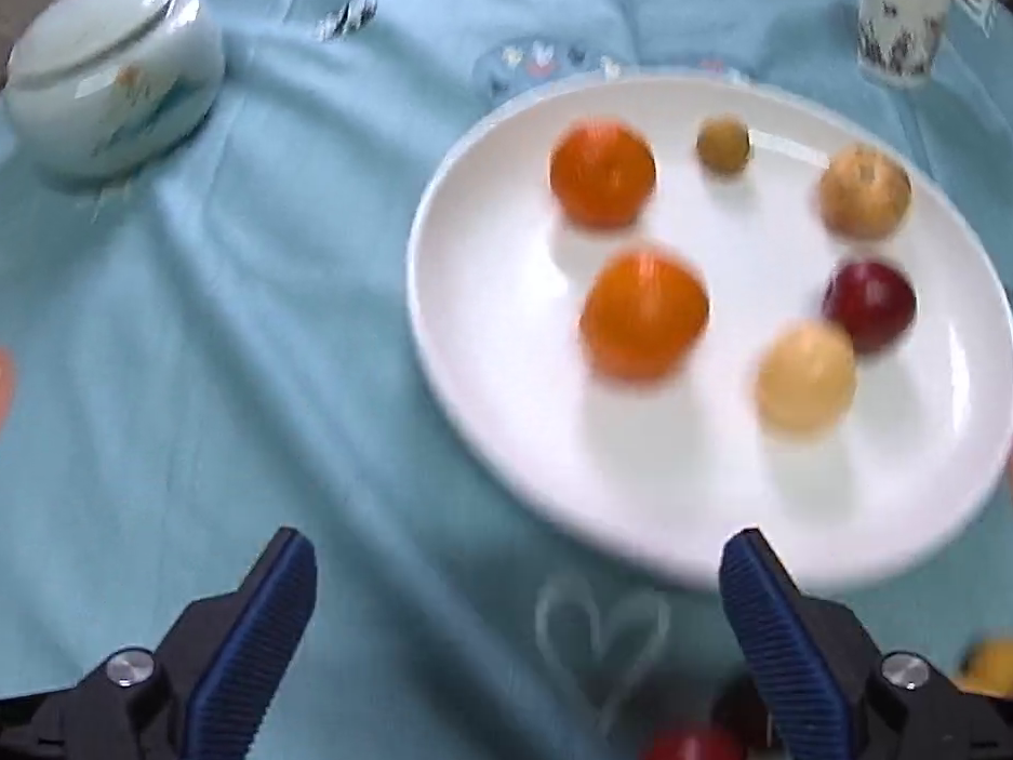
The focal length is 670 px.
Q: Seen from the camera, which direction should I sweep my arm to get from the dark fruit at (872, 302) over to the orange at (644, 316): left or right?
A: left
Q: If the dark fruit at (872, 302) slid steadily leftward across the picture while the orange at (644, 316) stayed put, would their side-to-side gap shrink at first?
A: yes
